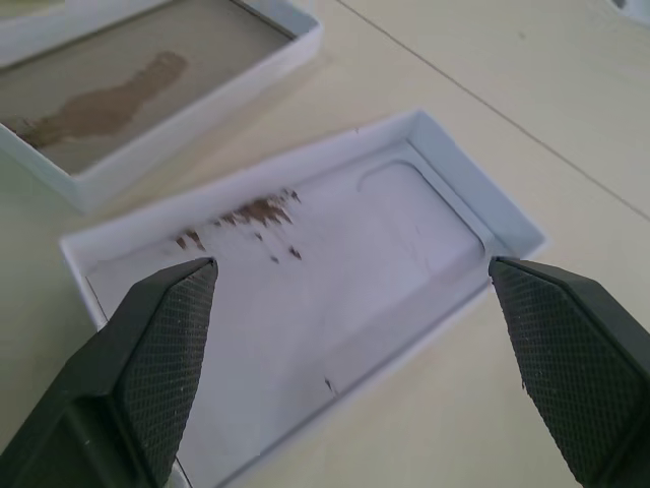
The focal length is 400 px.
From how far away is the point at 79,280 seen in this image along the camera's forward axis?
15.1 cm

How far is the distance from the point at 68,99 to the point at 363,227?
17.6cm

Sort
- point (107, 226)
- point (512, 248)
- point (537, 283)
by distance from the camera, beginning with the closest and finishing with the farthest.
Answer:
point (537, 283) < point (107, 226) < point (512, 248)

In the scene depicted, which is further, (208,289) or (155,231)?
(155,231)

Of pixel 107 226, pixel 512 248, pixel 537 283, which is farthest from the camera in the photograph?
pixel 512 248

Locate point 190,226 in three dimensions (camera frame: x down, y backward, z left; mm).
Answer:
(-8, -193, 62)

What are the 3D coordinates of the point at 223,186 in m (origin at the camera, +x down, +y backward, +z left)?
(-0.028, -0.194, 0.046)

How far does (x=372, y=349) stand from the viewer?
0.180 metres

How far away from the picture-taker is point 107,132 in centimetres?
21.2

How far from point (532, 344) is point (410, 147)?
19.9 centimetres

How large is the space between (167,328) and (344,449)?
111 millimetres

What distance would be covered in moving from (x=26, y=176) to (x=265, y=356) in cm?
14.1

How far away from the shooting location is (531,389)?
0.085 meters

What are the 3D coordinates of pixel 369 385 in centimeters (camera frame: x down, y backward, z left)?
(5.9, -16.7, -2.1)

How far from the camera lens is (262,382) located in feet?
0.530

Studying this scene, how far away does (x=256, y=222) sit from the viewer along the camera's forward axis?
204mm

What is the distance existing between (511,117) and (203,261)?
12.01 inches

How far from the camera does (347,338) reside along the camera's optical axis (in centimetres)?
18.1

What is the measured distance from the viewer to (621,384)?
2.38 inches

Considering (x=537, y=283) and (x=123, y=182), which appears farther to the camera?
(x=123, y=182)

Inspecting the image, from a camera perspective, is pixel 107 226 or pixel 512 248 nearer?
pixel 107 226

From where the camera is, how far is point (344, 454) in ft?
0.501

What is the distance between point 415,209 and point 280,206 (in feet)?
0.265
